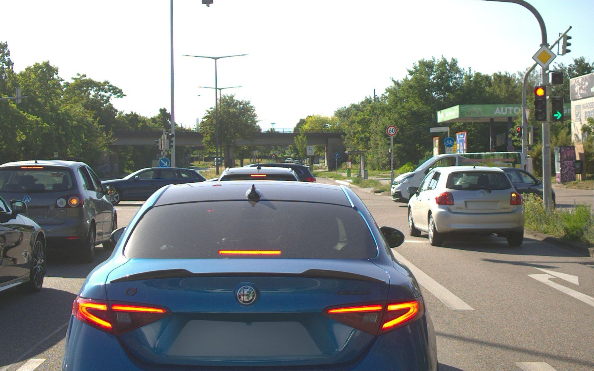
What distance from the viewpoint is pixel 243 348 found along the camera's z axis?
4588mm

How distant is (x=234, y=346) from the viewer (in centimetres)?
459

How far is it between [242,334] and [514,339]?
5.40m

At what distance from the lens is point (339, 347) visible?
4647mm

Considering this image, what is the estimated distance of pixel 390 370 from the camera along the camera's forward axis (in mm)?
4623

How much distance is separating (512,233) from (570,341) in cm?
1031

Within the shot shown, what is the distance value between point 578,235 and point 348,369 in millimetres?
15955

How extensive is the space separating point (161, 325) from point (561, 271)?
39.5 feet

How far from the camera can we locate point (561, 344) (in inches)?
362

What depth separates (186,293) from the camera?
4599mm

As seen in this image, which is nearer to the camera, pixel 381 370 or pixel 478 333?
pixel 381 370

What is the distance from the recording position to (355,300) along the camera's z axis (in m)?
4.61

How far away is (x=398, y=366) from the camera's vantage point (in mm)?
4628

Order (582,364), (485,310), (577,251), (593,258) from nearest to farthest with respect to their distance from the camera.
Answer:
(582,364) < (485,310) < (593,258) < (577,251)

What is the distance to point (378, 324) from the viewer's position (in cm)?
468

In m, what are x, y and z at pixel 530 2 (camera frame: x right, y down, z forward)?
(5.48, -4.15, 24.62)

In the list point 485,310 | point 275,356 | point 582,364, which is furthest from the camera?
point 485,310

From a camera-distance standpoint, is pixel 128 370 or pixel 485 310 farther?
pixel 485 310

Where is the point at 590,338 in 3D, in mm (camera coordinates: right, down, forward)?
(2653, 1403, 9533)

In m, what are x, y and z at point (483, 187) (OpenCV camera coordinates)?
(3.50, 0.11, 19.68)

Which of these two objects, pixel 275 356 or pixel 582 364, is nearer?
pixel 275 356

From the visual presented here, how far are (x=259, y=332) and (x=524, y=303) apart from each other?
795 cm

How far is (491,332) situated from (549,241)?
12.2 m
